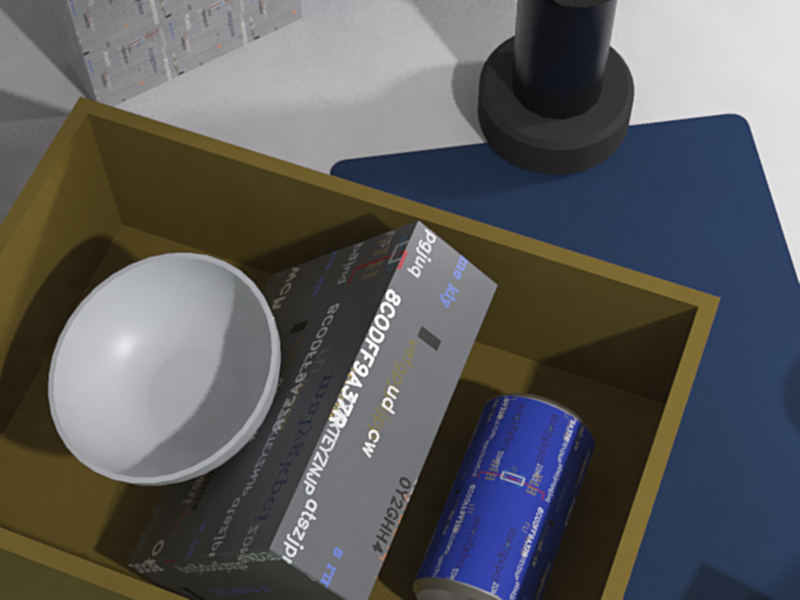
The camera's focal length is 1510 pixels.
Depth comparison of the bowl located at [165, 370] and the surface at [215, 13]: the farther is the surface at [215, 13].
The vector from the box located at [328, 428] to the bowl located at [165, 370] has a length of 14 cm.
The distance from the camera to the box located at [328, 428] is 73 cm.
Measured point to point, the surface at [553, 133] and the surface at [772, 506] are 27 cm apart.
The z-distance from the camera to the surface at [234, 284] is 81 cm.
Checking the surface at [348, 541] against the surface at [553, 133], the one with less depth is the surface at [348, 541].
